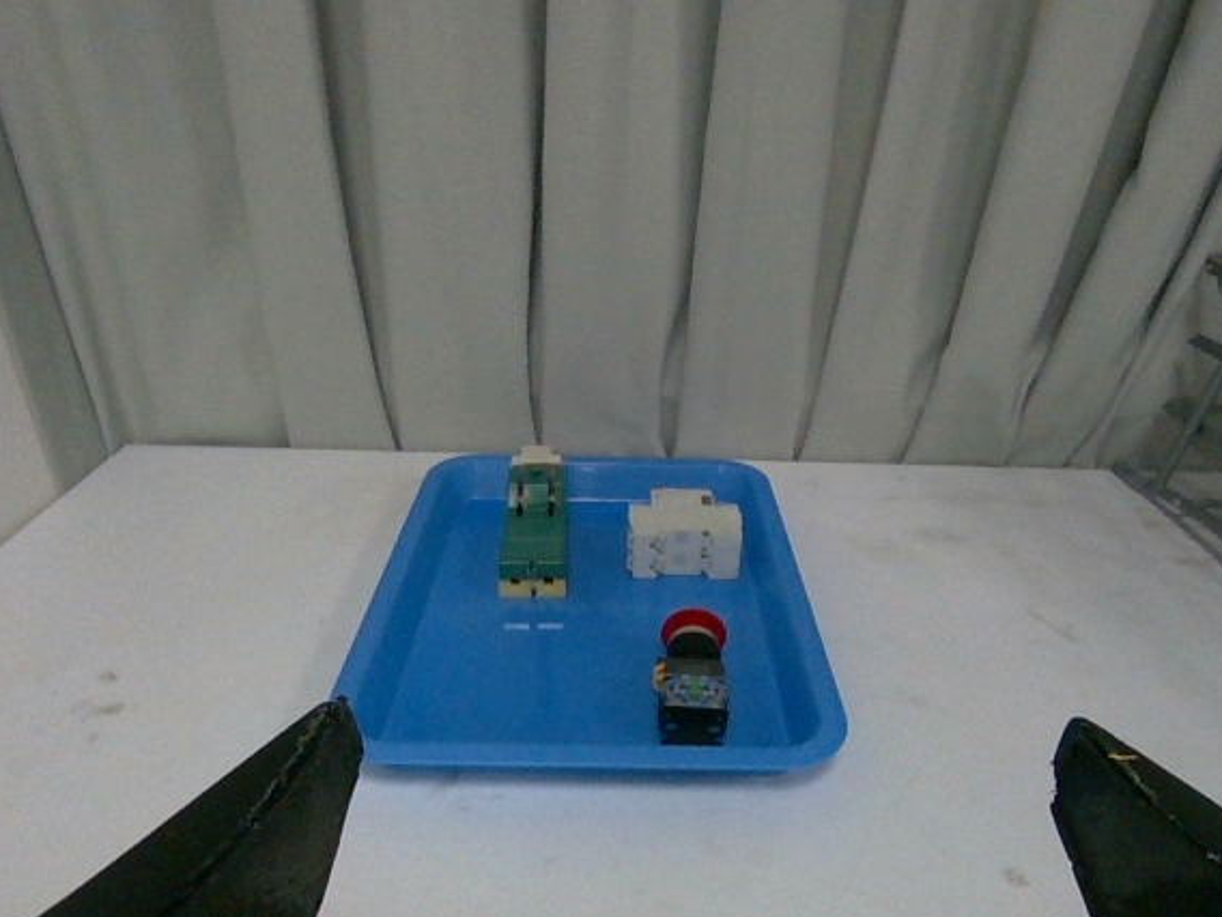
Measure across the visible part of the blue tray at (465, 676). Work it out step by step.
True size ≈ 26.3 cm
Edges: (367, 611), (813, 618)
Apparent size = sqrt((813 - 367)^2 + (618 - 611)^2) = 446 px
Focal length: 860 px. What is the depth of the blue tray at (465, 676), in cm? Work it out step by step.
Depth = focal length * true size / apparent size = 860 * 26.3 / 446 = 50.7 cm
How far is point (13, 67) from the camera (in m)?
0.60
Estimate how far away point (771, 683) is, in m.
0.50
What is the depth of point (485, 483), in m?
0.69
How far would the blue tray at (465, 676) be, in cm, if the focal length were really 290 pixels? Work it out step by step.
Depth = focal length * true size / apparent size = 290 * 26.3 / 446 = 17.1 cm
